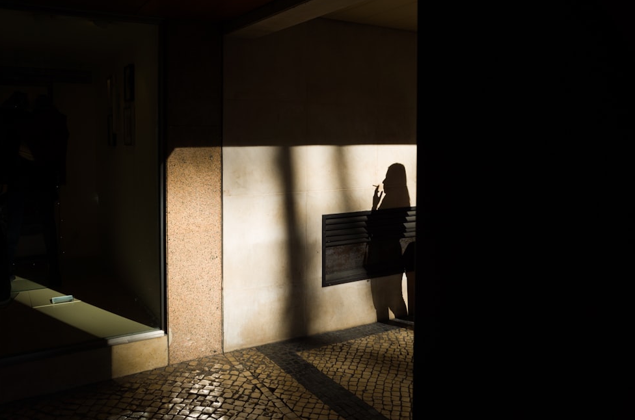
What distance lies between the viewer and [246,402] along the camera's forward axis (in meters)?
4.37

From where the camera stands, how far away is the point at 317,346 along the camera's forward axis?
5634 mm

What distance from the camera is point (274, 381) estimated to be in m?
4.77

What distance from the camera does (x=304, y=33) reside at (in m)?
5.65

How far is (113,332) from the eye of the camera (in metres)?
4.96

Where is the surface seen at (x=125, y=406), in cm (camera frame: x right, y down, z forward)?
(-144, 148, 432)

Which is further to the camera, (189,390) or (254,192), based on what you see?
(254,192)

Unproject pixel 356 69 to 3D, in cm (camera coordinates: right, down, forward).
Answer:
(41, -148, 603)

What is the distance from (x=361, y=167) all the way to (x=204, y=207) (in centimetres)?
182

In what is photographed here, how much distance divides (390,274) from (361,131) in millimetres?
1655

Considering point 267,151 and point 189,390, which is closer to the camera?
point 189,390

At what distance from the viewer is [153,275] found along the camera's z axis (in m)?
5.18

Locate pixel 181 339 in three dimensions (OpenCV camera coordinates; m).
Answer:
(-1.23, 1.17, 5.19)

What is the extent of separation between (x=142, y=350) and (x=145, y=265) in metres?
0.75

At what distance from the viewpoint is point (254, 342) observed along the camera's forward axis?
5.60 metres

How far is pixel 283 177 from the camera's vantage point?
5.63 metres

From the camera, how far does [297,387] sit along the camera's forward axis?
15.3ft

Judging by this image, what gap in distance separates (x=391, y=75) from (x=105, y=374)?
4.13 meters

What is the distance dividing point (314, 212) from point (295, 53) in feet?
5.20

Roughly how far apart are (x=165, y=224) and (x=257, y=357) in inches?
58.8
